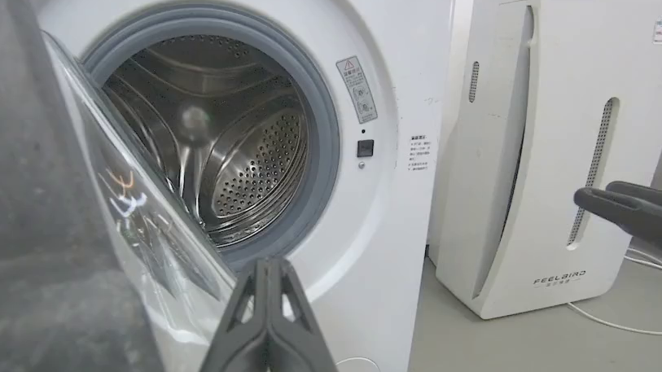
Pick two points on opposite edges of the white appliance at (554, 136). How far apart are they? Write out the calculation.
Actual span ~ 41.3 cm
Endpoints: (458, 117), (658, 157)
Span in pixels = sqrt((658 - 458)**2 + (157 - 117)**2) = 204 px
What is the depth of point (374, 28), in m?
0.438
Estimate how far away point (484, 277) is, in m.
0.907
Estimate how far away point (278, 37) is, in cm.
43.5
